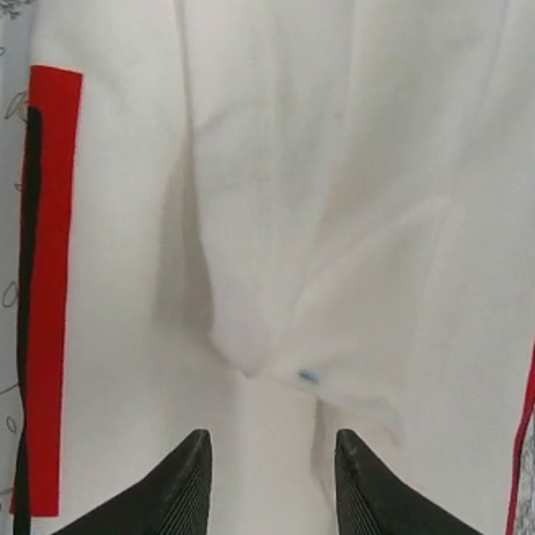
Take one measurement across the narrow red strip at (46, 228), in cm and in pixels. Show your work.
Real size ~ 13.3 cm
Edge pixels: (32, 516), (55, 69)
Size in pixels = sqrt((55 - 32)**2 + (516 - 69)**2) = 448 px
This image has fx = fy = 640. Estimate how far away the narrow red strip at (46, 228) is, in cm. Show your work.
Depth = focal length * real size / size in pixels = 640 * 13.3 / 448 = 19.0 cm
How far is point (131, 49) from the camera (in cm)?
18.7
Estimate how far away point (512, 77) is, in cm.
23.6
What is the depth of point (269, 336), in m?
0.205
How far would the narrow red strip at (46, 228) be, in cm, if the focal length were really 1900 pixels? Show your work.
Depth = focal length * real size / size in pixels = 1900 * 13.3 / 448 = 56.4 cm
